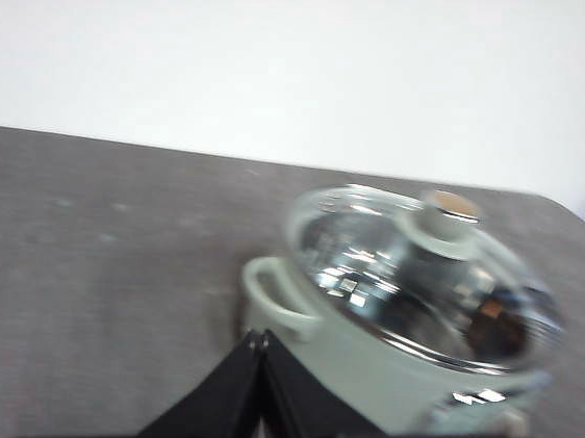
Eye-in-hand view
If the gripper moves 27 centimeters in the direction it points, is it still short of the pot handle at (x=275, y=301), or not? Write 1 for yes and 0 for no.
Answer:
0
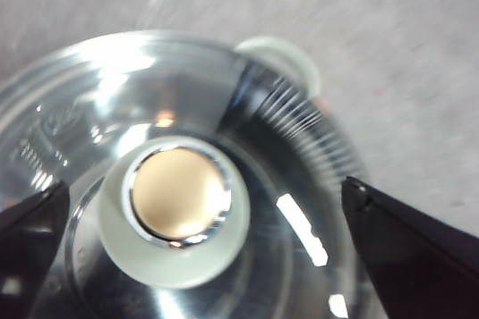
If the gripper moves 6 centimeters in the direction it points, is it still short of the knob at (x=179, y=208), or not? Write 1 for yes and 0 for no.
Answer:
0
